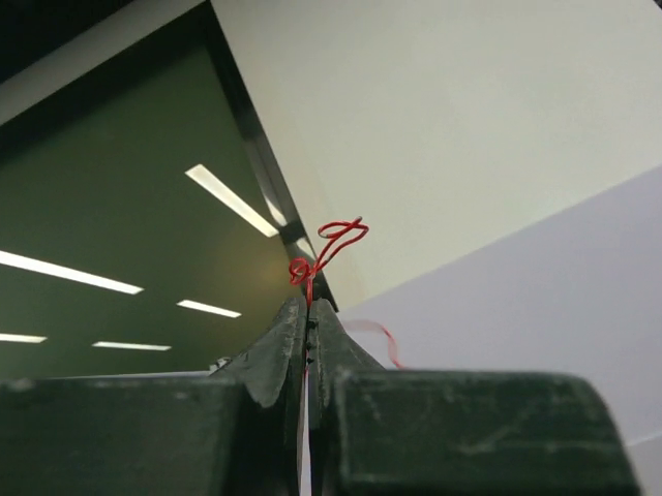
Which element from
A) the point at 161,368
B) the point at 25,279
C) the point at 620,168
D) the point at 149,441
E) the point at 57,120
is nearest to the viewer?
the point at 149,441

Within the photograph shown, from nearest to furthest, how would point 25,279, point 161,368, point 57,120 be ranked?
1. point 161,368
2. point 25,279
3. point 57,120

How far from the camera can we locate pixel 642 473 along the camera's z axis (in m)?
0.641

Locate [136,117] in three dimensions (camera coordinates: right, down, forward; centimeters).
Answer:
(-45.9, -30.7, 103.0)

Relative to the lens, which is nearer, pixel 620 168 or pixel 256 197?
pixel 620 168

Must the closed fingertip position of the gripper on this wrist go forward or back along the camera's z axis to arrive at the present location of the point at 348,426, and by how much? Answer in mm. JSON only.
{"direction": "back", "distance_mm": 114}

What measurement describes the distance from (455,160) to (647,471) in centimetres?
56.9

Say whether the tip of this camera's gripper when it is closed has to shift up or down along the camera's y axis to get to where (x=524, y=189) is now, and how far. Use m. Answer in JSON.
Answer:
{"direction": "up", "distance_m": 0.124}

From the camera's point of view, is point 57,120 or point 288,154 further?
point 57,120

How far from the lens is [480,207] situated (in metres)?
0.831

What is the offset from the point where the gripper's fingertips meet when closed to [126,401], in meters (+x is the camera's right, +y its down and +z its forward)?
(-0.007, -0.007, -0.116)

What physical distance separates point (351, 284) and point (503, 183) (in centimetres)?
33.6

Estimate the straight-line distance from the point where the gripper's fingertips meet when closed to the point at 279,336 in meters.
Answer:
0.044

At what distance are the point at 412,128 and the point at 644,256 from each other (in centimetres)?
45.0

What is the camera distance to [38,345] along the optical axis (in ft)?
3.126

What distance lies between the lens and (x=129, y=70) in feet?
3.479

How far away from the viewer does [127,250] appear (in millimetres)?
965

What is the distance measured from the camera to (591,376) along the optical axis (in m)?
0.678

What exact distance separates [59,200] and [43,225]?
0.222 ft

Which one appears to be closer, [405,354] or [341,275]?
[405,354]

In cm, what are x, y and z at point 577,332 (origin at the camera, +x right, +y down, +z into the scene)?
(37.6, 12.9, 69.3)

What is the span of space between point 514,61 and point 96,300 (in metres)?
0.991

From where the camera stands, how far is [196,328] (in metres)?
0.905

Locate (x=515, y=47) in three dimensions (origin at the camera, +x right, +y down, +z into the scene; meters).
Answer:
(0.358, -0.391, 0.880)

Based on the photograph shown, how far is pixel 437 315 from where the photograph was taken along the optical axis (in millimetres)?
745

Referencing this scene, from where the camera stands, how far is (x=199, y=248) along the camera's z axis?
93.6 cm
